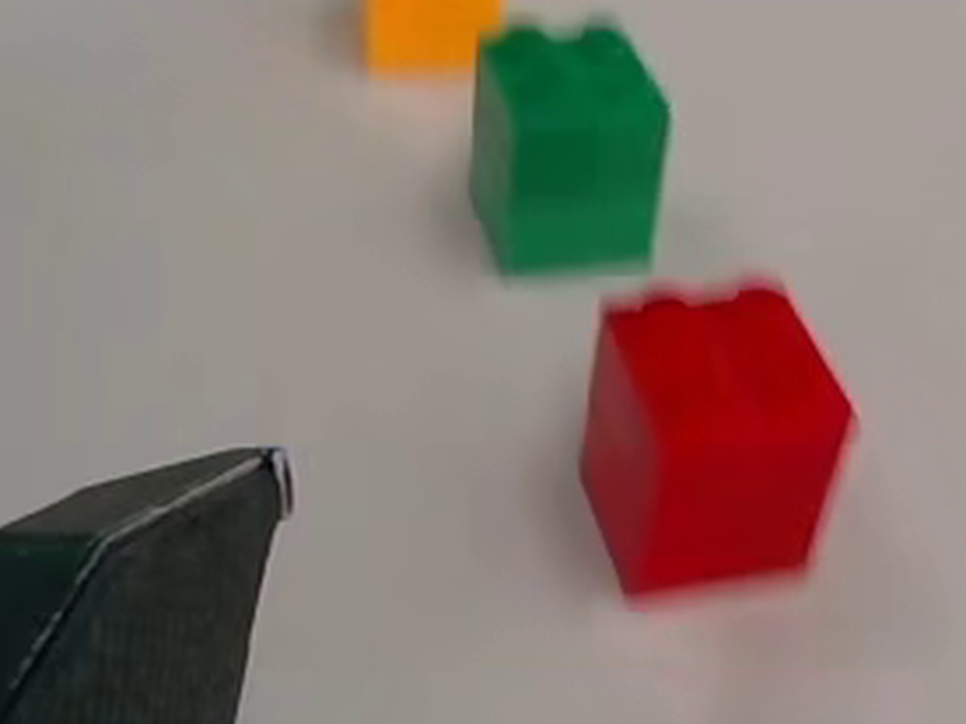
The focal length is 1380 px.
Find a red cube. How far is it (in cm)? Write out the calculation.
Pixel: (715, 403)
Edge pixels: (694, 299), (738, 575)
Apparent span = √((738 − 694)² + (575 − 299)²) = 279 px
Actual span ≈ 4.3 cm
Distance from the camera = focal length × actual span ÷ apparent span = 1380 × 4.3 ÷ 279 = 21.3 cm
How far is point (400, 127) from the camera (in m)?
0.30
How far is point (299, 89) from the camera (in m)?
0.30
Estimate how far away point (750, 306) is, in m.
0.21
